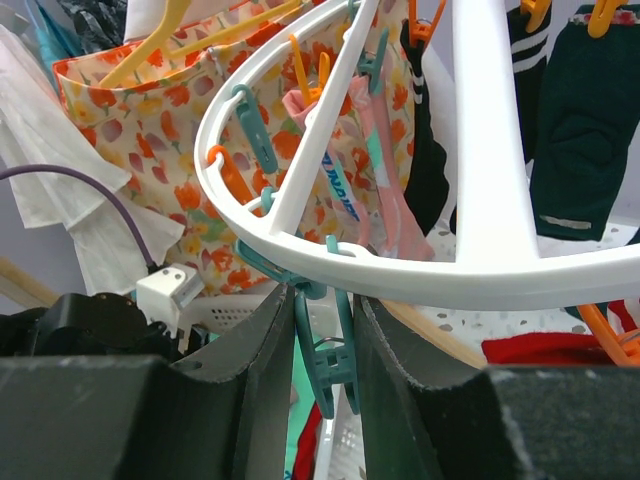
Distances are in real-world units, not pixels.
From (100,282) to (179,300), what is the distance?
115 millimetres

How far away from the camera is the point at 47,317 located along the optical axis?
316mm

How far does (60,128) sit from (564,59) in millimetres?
455

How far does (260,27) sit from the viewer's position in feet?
1.33

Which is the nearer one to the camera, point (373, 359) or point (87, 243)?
point (373, 359)

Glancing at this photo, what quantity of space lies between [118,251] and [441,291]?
16.56 inches

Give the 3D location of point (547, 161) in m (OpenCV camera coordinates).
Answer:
(0.213, -0.082, 0.378)

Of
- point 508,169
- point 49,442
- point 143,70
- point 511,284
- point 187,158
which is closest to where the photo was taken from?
point 49,442

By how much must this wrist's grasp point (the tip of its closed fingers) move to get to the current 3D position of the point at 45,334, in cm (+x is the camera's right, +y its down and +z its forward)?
(-22.1, 5.2, 15.6)

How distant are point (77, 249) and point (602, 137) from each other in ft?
1.78

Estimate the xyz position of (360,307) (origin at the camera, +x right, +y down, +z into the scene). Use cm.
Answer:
(1.0, 1.9, 11.9)

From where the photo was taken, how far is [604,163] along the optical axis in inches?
13.70

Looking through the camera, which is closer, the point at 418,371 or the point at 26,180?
the point at 418,371

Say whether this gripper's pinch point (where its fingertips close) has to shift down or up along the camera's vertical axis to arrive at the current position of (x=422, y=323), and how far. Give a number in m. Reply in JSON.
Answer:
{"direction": "down", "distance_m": 0.090}

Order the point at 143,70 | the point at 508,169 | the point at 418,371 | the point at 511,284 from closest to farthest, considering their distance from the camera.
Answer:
the point at 418,371
the point at 511,284
the point at 508,169
the point at 143,70

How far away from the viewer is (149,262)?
0.44 meters

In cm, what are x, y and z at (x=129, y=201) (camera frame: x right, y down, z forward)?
(-22.2, -5.0, 43.7)

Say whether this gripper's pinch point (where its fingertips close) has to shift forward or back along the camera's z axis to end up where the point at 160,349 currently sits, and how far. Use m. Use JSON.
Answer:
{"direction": "forward", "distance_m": 0.262}

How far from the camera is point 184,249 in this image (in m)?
0.53

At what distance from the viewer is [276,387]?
88mm

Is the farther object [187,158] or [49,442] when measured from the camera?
[187,158]

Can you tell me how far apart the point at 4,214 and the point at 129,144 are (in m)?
0.40

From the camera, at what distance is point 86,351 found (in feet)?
1.02

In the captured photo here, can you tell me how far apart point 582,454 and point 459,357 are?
0.52 meters

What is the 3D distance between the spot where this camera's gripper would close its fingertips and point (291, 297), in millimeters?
24

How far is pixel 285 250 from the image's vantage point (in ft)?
0.46

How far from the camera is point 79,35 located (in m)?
0.45
